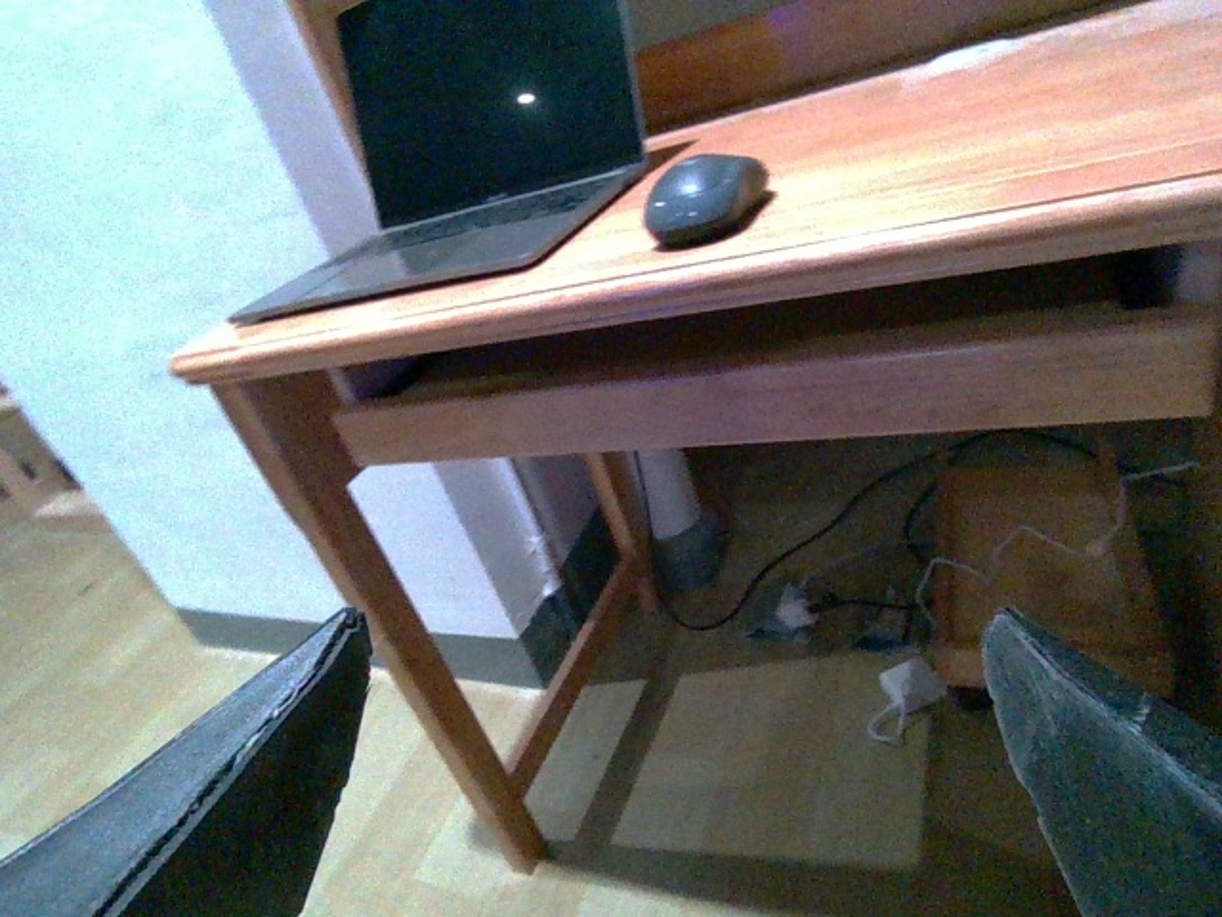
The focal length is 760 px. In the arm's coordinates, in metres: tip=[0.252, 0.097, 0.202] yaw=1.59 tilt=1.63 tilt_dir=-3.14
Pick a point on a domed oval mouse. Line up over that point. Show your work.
Domed oval mouse: at (705, 197)
Going straight down, the gripper lands at: (748, 848)
Error right in the picture ≈ 0.041 m, ignoring height (the point only appears left of the landing spot because of the viewpoint)
Error up in the picture ≈ 0.328 m
Picture right, in the arm's axes = (cos(yaw), sin(yaw)) = (cos(1.59), sin(1.59)) = (-0.019, 1.000)
Picture up, in the arm's axes = (-sin(yaw), cos(yaw)) = (-1.000, -0.019)
Move = error right × picture right + error up × picture up = 0.041 × (-0.019, 1.000) + 0.328 × (-1.000, -0.019) = (-0.329, 0.035) m
Goal = tip + move = (0.252, 0.097) + (-0.329, 0.035) = (-0.077, 0.132) m
Length of the move = √((-0.329)² + 0.035²) = 0.331 m
Lined up before moving (within 0.02 m)? 0.331 ≥ 0.02, so no
